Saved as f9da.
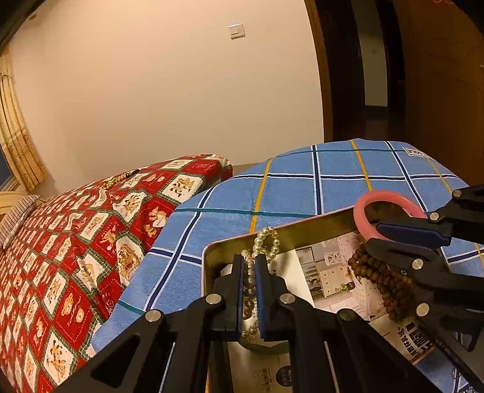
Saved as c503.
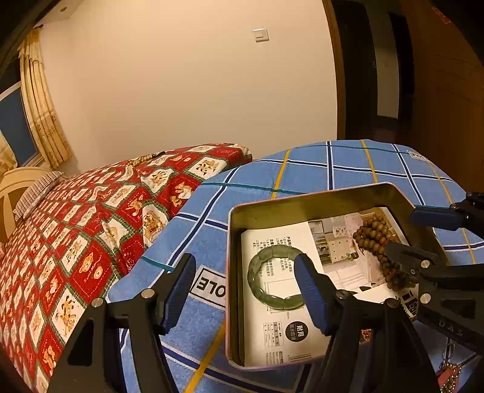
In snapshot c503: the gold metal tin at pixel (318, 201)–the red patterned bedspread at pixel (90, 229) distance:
39.6 cm
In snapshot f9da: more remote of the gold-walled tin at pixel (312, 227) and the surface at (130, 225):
The surface at (130, 225)
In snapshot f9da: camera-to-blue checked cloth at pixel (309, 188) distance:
25.9 cm
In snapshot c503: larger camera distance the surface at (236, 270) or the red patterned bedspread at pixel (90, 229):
The red patterned bedspread at pixel (90, 229)
